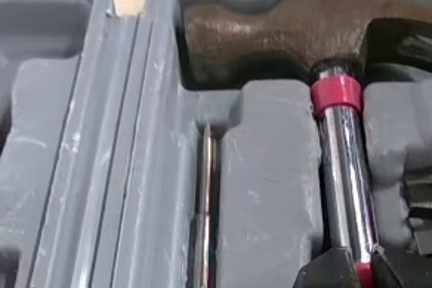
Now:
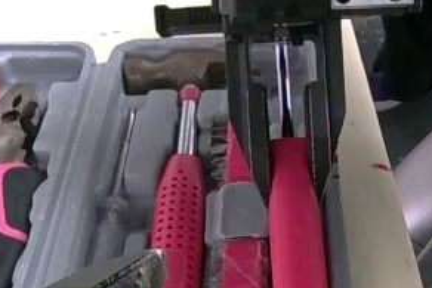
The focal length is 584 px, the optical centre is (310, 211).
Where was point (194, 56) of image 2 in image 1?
[332, 4]
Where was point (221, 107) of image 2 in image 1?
[414, 127]
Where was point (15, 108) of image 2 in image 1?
out of view
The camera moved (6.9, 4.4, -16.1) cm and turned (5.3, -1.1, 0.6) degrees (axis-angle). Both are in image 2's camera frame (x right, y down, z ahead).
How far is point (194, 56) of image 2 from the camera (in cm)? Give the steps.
Same point in image 1: (332, 4)
Lens distortion: small
Corrected for the turn = (332, 4) rotated by (-5.3, 1.1, -0.6) degrees = (341, 63)
Shift in x = 341 − 194 = 147 px
Pixels from centre = 341 − 310 = 31 px
Depth = (focal length × move right − pixels from centre × move ahead) / shift = (584 × 6.9 − 31 × (-16.1)) / 147 = (4029.6 − (-499.1)) / 147 = 4528.7 / 147 = 30.8 cm
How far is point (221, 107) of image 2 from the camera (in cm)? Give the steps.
Same point in image 1: (414, 127)
Lens distortion: small
Corrected for the turn = (414, 127) rotated by (-5.3, 1.1, -0.6) degrees = (424, 180)
Shift in x = 424 − 221 = 203 px
Pixels from centre = 424 − 310 = 114 px
Depth = (focal length × move right − pixels from centre × move ahead) / shift = (584 × 6.9 − 114 × (-16.1)) / 203 = (4029.6 − (-1835.4)) / 203 = 5865 / 203 = 28.9 cm
